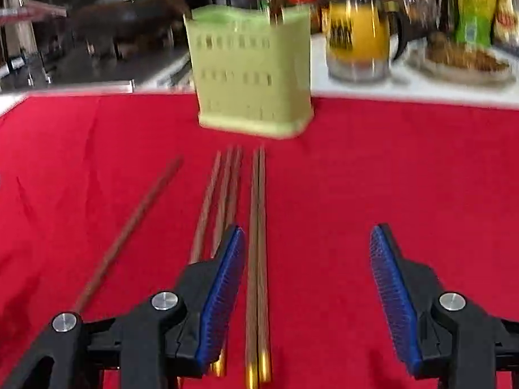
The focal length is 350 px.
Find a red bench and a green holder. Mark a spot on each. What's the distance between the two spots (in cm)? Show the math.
Red bench: pixel (444, 213), depth ≈ 28.0 cm
Green holder: pixel (251, 75), depth ≈ 37.6 cm
Difference in the image plane ≈ 22.5 cm
Depth difference = 37.6 - 28.0 = 9.6 cm
Straight-line distance = √(difference in the image plane² + depth difference²) = √(22.5² + 9.6²) = 24.5 cm
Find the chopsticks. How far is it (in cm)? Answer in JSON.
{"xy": [257, 259], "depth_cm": 24.2}
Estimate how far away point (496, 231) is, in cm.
25.5
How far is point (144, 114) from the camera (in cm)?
46.9
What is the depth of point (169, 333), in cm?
6.6
